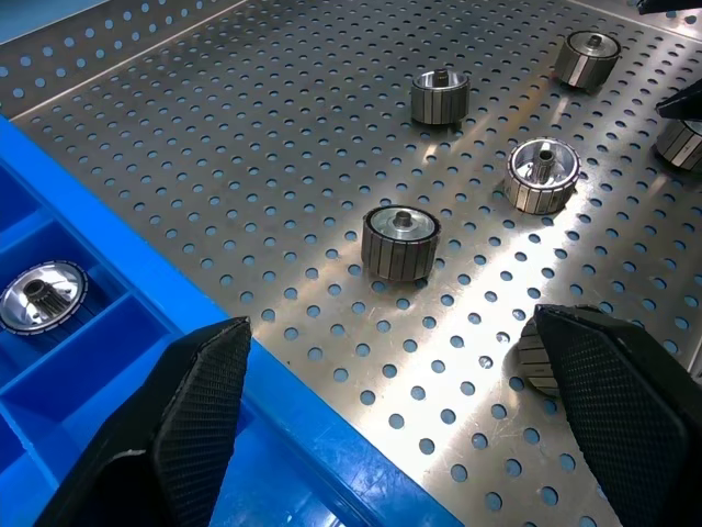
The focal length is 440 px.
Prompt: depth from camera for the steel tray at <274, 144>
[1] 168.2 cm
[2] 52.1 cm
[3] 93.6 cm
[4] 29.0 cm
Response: 4

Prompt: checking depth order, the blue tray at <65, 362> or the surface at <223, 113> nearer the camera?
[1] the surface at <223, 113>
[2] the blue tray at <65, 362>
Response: 2

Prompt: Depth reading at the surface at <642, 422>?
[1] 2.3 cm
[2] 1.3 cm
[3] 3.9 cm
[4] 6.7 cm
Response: 4

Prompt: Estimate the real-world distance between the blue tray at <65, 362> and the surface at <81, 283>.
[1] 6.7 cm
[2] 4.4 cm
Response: 2

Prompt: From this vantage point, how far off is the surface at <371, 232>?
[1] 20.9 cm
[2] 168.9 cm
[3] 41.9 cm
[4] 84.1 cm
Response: 1

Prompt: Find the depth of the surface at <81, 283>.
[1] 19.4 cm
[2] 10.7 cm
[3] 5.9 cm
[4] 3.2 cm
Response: 1

